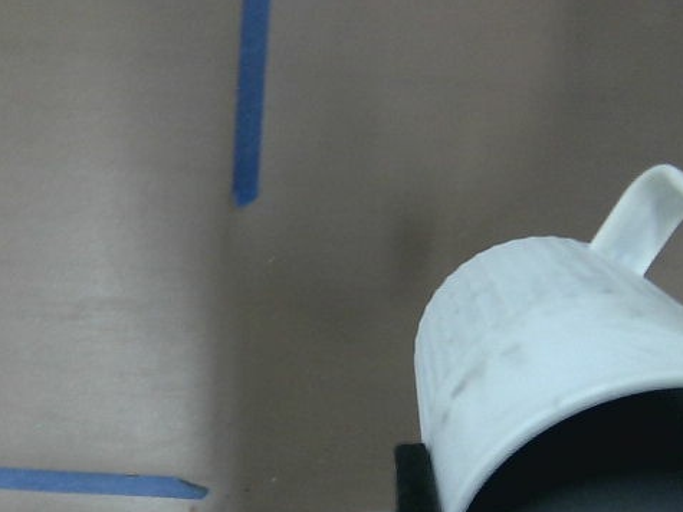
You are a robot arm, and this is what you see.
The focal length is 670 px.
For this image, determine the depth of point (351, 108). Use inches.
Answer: roughly 9.8 inches
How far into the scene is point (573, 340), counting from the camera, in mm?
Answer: roughly 134 millimeters
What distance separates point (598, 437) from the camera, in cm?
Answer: roughly 20.5 centimeters
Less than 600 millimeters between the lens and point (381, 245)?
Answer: yes
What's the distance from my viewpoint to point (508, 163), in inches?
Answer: roughly 9.9 inches
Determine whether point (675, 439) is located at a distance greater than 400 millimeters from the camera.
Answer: no
